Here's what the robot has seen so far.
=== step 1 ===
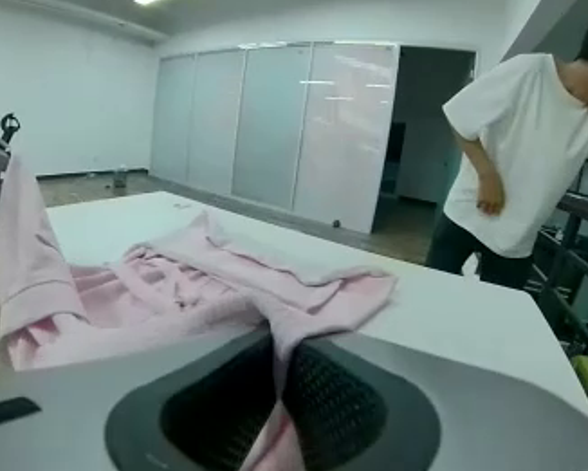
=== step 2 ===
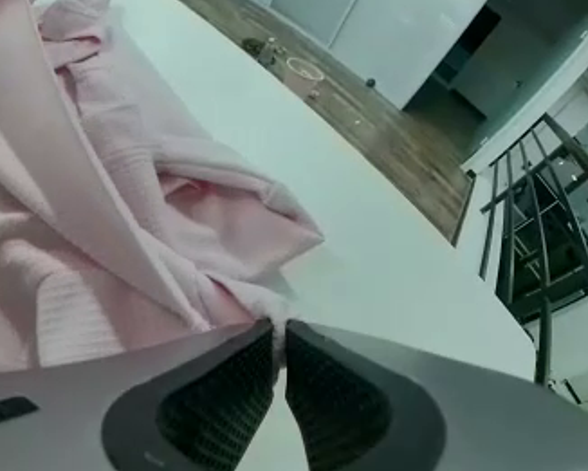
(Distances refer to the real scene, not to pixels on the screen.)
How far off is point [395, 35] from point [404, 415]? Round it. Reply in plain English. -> Approximately 10 feet.
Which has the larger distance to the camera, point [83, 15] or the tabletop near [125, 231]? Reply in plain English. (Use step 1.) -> Point [83, 15], I'd say.
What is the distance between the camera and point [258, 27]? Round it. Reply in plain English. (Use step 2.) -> Around 8 feet.
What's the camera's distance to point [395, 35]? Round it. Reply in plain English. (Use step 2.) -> About 7 feet from the camera.
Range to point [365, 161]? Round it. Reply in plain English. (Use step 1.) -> About 10 feet from the camera.
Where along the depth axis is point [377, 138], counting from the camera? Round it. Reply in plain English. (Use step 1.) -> It's 10 feet away.
